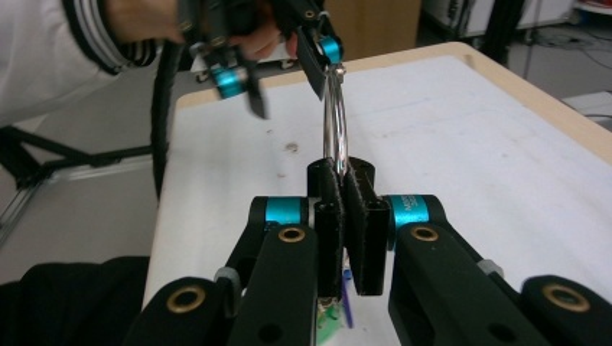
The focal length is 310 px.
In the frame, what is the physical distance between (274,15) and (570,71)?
2152mm

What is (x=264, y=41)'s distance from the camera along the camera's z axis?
0.794 ft

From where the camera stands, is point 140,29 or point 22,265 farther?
point 22,265

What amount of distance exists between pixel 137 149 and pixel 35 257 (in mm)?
629

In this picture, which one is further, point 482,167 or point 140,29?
point 482,167

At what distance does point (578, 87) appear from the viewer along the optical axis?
5.260 feet

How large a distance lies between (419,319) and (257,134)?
0.410 metres

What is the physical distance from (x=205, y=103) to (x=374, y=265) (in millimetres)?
521

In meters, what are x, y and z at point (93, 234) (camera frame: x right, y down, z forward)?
(-0.851, 0.248, 1.247)

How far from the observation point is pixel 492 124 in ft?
1.367

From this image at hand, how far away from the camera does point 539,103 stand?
474 mm

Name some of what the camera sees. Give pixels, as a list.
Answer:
- ring [335,121]

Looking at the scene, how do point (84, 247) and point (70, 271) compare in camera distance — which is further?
point (84, 247)

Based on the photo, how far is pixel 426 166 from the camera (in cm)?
37.2

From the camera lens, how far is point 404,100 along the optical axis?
18.95 inches

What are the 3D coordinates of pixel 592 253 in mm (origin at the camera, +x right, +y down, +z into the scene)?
(250, 71, 272)

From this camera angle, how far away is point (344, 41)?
1.867 meters

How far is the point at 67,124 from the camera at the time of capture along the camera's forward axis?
73.37 inches
